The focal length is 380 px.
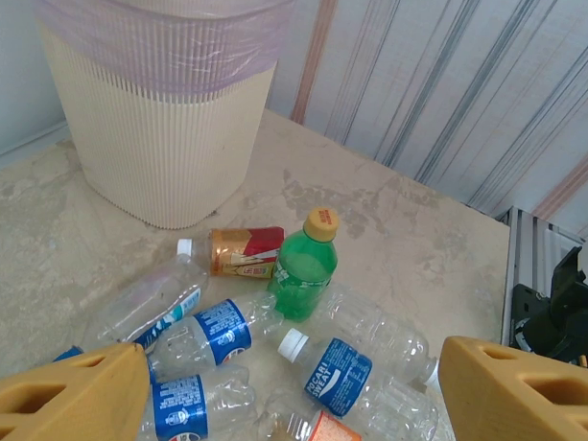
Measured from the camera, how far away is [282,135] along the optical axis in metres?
0.718

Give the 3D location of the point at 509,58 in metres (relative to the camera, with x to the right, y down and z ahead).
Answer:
(0.345, -0.258, 0.597)

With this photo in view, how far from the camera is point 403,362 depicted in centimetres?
40.2

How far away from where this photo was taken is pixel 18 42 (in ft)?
1.758

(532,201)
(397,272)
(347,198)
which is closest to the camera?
(397,272)

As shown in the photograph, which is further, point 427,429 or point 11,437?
point 427,429

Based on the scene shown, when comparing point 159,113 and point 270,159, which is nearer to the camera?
point 159,113

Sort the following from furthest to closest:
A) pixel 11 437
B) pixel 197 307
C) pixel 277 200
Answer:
pixel 277 200 > pixel 197 307 > pixel 11 437

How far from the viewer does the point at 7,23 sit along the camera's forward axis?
51.3cm

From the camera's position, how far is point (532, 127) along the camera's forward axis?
638 mm

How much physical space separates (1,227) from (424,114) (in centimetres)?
68.9

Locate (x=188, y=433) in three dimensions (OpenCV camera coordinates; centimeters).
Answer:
(-8.8, 17.8, 30.9)

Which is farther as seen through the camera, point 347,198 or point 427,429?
point 347,198

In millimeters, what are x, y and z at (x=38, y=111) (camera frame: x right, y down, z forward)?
(-426, -182, 609)

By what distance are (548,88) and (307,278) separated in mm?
525

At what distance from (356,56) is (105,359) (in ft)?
2.381

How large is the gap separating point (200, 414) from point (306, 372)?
0.359ft

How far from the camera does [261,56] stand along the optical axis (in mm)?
395

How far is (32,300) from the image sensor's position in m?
0.393

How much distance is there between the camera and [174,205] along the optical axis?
468 mm

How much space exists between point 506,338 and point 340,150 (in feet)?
1.369

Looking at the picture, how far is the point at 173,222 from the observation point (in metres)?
0.492
